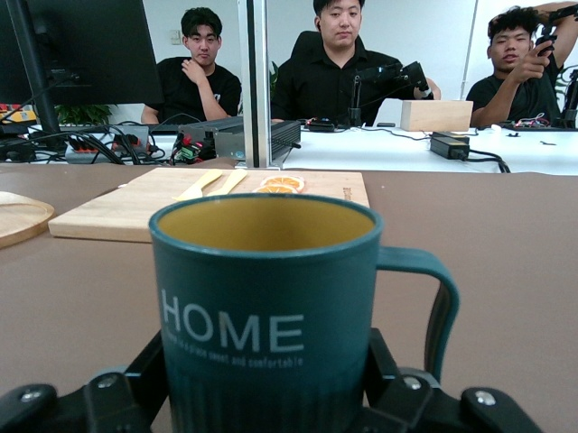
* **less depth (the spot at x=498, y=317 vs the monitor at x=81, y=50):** the spot at x=498, y=317
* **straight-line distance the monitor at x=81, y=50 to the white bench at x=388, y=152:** 799 millimetres
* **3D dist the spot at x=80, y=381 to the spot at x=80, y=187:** 420 millimetres
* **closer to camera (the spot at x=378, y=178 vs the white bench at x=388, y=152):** the spot at x=378, y=178
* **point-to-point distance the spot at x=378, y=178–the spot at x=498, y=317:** 358 millimetres
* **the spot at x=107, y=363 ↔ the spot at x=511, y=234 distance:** 371 millimetres
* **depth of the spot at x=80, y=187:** 524 millimetres
